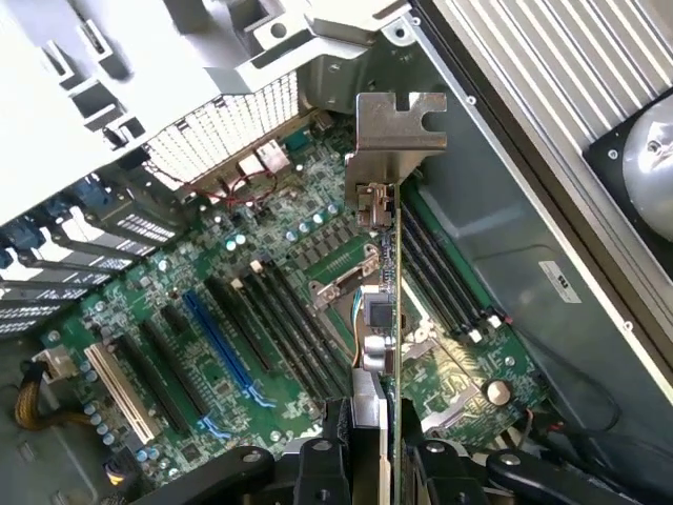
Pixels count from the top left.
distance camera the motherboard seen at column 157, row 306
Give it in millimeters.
About 336 mm.
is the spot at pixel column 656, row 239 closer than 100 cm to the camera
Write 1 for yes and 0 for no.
1
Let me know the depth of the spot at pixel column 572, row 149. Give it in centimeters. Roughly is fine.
About 40 cm.
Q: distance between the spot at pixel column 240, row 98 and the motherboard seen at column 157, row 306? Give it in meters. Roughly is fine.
About 0.18 m.
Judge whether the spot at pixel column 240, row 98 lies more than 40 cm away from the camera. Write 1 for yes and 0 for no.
0
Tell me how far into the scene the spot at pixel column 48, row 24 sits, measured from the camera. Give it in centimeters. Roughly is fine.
About 36 cm.
